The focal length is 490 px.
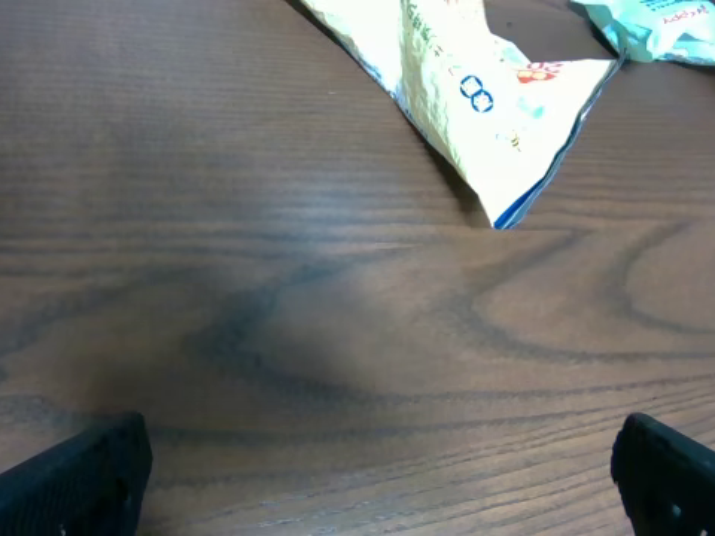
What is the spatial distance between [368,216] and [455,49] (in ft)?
0.28

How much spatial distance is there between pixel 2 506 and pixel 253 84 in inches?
9.00

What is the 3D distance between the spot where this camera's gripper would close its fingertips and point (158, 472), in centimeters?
11.8

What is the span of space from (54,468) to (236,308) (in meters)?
0.13

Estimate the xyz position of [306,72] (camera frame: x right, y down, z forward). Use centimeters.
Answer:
(-2.8, -10.7, 26.6)

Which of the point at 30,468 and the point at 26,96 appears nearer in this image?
the point at 30,468

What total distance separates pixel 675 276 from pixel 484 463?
0.17 m

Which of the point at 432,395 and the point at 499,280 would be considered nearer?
the point at 432,395

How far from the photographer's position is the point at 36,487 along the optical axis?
0.07 m

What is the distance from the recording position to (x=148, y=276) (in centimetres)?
20.3

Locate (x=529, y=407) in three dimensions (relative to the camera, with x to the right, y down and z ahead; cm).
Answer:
(8.0, 6.5, 22.1)

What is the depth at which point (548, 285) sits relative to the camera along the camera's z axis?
250 millimetres

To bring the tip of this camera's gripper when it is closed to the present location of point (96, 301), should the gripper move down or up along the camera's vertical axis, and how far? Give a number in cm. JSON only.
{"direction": "up", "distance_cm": 2.1}

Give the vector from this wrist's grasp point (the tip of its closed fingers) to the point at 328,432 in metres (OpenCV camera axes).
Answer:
(-0.015, 0.033, 0.101)

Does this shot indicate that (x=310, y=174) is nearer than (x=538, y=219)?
Yes

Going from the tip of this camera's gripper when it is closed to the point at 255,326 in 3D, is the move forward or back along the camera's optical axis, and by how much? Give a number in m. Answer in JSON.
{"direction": "forward", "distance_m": 0.110}

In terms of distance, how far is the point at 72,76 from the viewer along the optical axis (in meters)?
0.23

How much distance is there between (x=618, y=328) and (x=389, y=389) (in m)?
0.13

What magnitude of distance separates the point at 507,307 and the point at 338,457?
11.0cm

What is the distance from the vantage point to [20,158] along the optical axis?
21.0 cm

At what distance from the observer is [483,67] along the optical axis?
8.65 inches

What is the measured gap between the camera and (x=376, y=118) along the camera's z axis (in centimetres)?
26.6

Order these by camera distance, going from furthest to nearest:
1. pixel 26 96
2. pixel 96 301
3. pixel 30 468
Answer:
1. pixel 26 96
2. pixel 96 301
3. pixel 30 468

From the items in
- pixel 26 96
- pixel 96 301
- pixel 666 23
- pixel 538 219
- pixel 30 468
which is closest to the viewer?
pixel 30 468

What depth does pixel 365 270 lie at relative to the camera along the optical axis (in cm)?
22.8

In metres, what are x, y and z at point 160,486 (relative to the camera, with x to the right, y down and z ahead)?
(-0.071, 0.078, 0.175)

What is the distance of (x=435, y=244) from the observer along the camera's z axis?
243 mm
